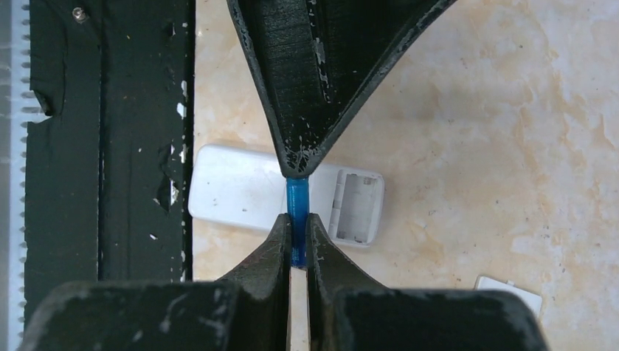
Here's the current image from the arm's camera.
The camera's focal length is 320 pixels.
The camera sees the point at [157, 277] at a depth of 23.4 cm.
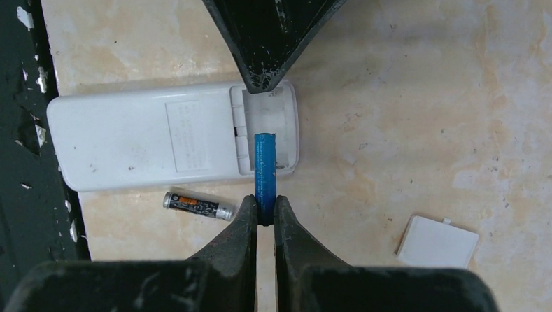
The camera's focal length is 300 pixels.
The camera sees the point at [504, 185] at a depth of 19.4 cm.
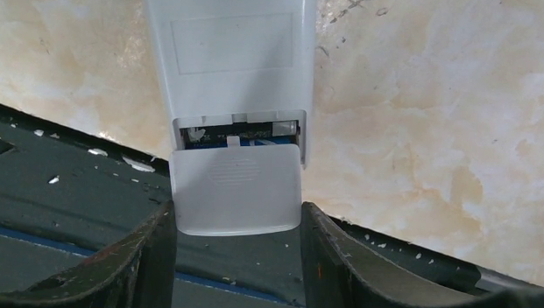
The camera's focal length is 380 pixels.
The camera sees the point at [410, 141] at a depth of 17.2 cm.
